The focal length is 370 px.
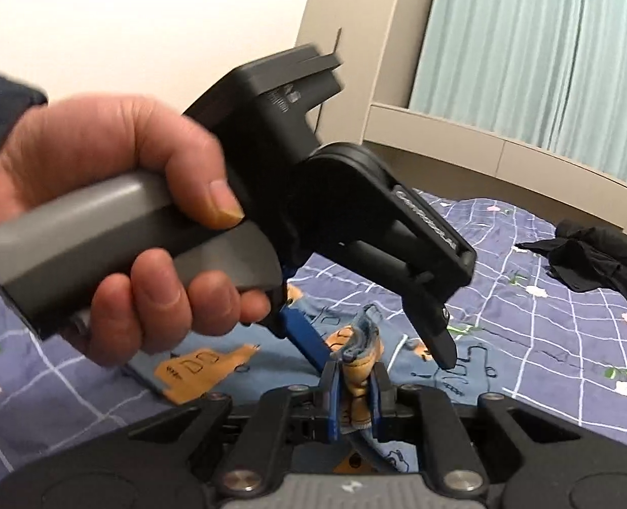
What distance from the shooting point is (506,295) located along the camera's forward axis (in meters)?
0.465

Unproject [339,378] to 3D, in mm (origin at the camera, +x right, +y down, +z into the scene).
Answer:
(8, 41, 119)

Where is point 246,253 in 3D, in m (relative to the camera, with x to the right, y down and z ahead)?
(-0.028, 0.000, 0.157)

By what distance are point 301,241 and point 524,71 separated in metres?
2.296

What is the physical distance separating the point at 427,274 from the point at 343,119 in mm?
1909

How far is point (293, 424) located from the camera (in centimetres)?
8.8

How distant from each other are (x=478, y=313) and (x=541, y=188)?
56.96 inches

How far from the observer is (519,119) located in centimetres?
186.8

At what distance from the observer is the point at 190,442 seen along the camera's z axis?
0.064m

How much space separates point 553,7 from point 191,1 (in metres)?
1.988

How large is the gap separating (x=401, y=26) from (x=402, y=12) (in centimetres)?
8.1

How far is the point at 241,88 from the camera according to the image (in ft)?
0.450

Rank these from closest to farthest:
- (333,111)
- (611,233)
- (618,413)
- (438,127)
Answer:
1. (618,413)
2. (611,233)
3. (438,127)
4. (333,111)

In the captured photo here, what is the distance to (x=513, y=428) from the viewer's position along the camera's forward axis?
0.064 metres

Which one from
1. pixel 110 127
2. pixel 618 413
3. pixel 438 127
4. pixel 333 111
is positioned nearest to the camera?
pixel 110 127

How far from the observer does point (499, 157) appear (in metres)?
1.570

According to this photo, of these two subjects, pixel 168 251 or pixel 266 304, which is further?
pixel 266 304

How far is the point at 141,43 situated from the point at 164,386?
1.513 m

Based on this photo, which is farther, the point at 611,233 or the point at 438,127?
the point at 438,127

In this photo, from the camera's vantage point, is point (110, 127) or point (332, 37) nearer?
point (110, 127)

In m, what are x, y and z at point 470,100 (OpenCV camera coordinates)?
(0.920, -0.951, 1.999)

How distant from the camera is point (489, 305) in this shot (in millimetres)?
421

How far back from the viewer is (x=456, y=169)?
1.806 m
